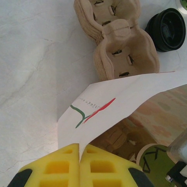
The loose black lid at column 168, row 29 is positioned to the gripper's right.
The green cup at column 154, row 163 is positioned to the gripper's right.
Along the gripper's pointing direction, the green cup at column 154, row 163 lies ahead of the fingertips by 8.0 centimeters.
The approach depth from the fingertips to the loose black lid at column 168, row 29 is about 31.4 centimeters.
